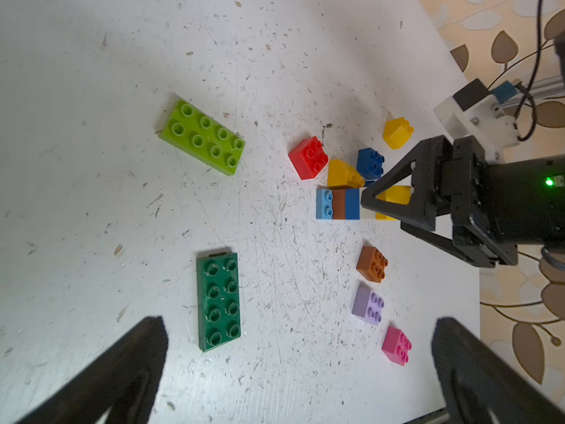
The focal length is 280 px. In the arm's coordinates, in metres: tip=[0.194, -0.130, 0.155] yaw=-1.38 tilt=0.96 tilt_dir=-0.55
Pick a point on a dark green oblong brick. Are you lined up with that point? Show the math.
Dark green oblong brick: pixel (219, 300)
Spot straight below the gripper: (157, 279)
Error right in the picture ≈ 0.043 m
Error up in the picture ≈ -0.018 m
Picture right, in the arm's axes = (cos(yaw), sin(yaw)) = (cos(-1.38), sin(-1.38)) = (0.190, -0.982)
Picture up, in the arm's axes = (-sin(yaw), cos(yaw)) = (0.982, 0.190)
Move = error right * picture right + error up * picture up = 0.043 * (0.190, -0.982) + (-0.018) * (0.982, 0.190) = (-0.010, -0.046) m
Target = tip + move = (0.194, -0.130) + (-0.010, -0.046) = (0.184, -0.176) m
Length of the move = sqrt((-0.010)^2 + (-0.046)^2) = 0.047 m
Lined up (within 0.02 m)? 0.047 >= 0.02, so no
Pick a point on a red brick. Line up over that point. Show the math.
Red brick: pixel (308, 157)
Spot straight below the gripper: (157, 279)
Error right in the picture ≈ 0.127 m
Error up in the picture ≈ 0.101 m
Picture right, in the arm's axes = (cos(yaw), sin(yaw)) = (cos(-1.38), sin(-1.38)) = (0.190, -0.982)
Picture up, in the arm's axes = (-sin(yaw), cos(yaw)) = (0.982, 0.190)
Move = error right * picture right + error up * picture up = 0.127 * (0.190, -0.982) + 0.101 * (0.982, 0.190) = (0.123, -0.106) m
Target = tip + move = (0.194, -0.130) + (0.123, -0.106) = (0.317, -0.236) m
Length of the move = sqrt(0.123^2 + (-0.106)^2) = 0.162 m
Already lined up (within 0.02 m)? 0.162 >= 0.02, so no
